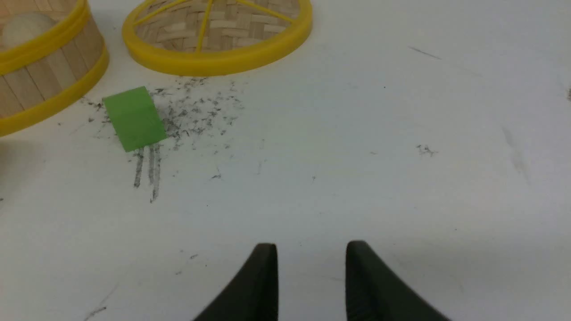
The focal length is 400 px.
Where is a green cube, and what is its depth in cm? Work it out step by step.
Location: (131, 110)
Edges: (125, 92), (145, 145)
Span in pixels = sqrt((145 - 125)**2 + (145 - 92)**2) = 57 px
True span ~ 4.5 cm
Distance from the camera = focal length * true span / span in pixels = 400 * 4.5 / 57 = 31.6 cm
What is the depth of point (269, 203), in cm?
28.5
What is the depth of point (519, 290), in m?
0.228
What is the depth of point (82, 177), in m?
0.315
